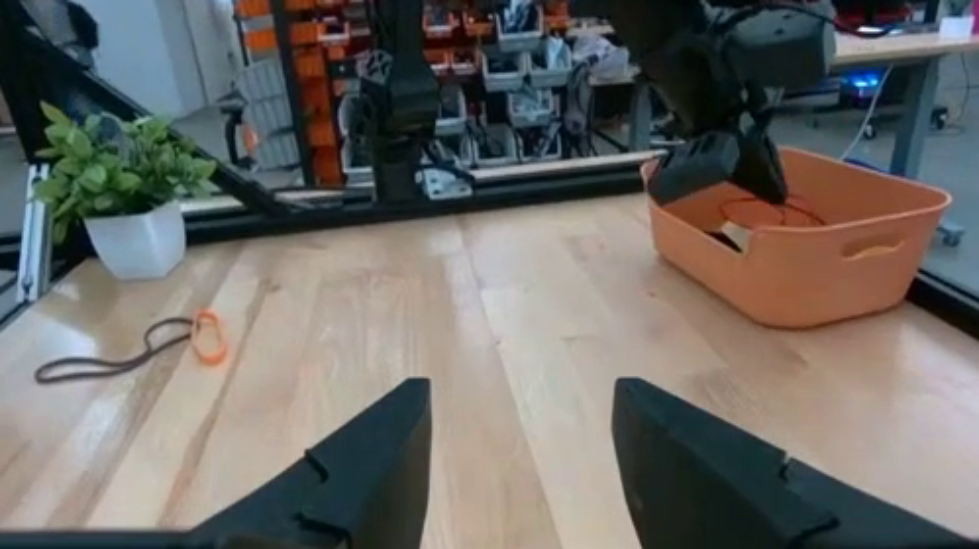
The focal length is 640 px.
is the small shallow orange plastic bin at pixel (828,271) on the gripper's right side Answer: Yes.
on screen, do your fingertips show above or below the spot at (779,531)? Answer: Above.
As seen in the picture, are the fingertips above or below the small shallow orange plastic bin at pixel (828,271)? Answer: Below.
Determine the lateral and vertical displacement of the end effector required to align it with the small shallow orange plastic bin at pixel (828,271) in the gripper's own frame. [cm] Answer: Right: 22.5 cm; down: 7.3 cm.
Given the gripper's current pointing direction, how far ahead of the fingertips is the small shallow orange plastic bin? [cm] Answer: Roughly 28.8 cm.
